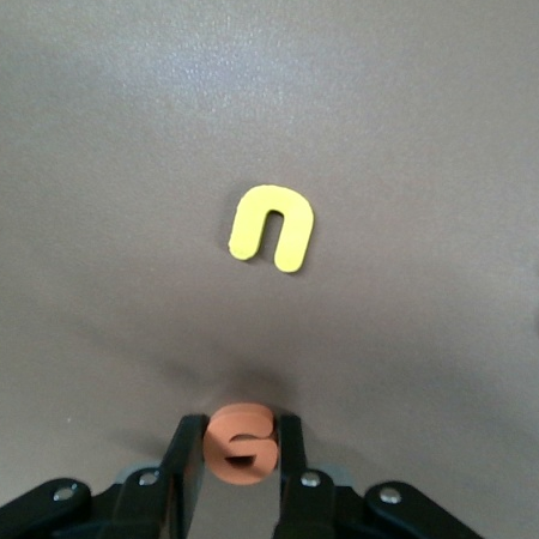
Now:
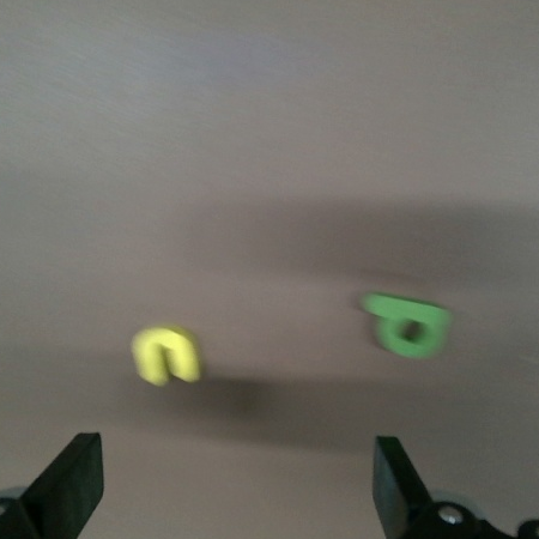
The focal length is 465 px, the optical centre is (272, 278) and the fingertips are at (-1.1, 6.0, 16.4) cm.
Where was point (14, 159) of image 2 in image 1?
out of view
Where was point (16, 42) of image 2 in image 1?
out of view
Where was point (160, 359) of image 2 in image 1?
[262, 225]
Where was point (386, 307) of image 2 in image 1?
out of view
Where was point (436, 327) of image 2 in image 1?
out of view
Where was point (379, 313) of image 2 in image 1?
out of view
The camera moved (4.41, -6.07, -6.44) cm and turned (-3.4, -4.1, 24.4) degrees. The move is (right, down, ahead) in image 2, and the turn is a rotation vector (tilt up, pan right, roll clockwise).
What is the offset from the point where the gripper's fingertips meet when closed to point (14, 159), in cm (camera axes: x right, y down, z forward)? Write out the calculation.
Same point in image 1: out of view, so can't triangulate
Depth by eye ≈ 19.1 cm
Right of the camera = (x − centre x) × depth ÷ focal length = (14 − 272) × 19.1 ÷ 465 = -10.6 cm
Down from the camera = (y − centre y) × depth ÷ focal length = (159 − 278) × 19.1 ÷ 465 = -4.9 cm
From the fingertips = (right, down, depth) − fingertips = (-10.6, -4.9, 19.1) − (-1.1, 6.0, 16.4) = (-9.5, -10.9, 2.7) cm
Would the fingertips close on that exact spot? no
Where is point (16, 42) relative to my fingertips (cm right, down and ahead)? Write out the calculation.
Same point in image 1: out of view, so can't triangulate
Depth by eye ≈ 18.0 cm
Right of the camera ≈ -10.1 cm
Down from the camera ≈ -9.3 cm
From the fingertips = (right, down, depth) − fingertips = (-10.1, -9.3, 18.0) − (-1.1, 6.0, 16.4) = (-9.0, -15.3, 1.6) cm
Would the fingertips close on that exact spot? no
